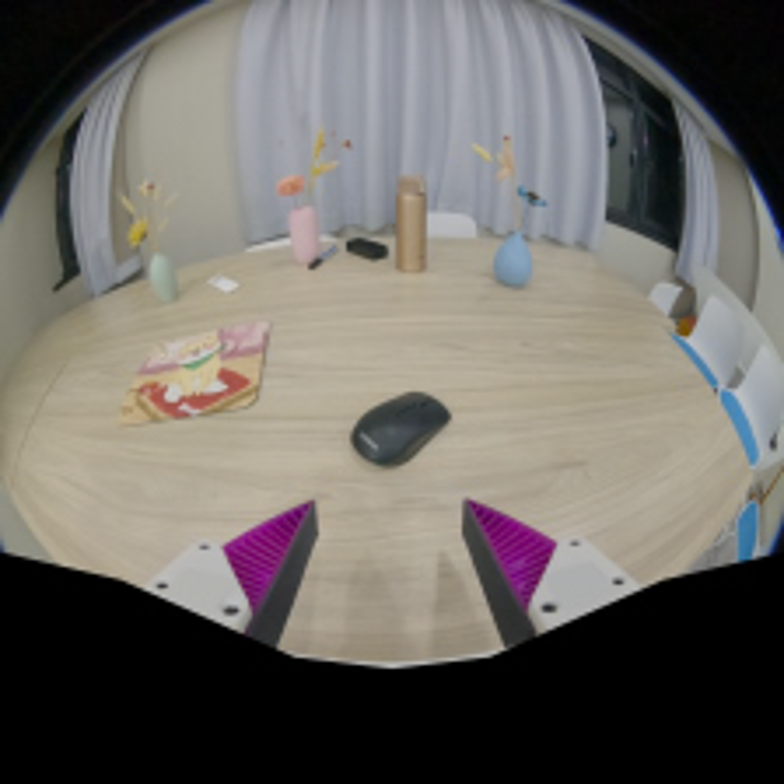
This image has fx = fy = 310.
To fit around the mouse, the fingers should spread 5 centimeters.
Measured point to point, the bottle at (x=411, y=197) and the mouse at (x=393, y=432) are 48 centimeters apart.
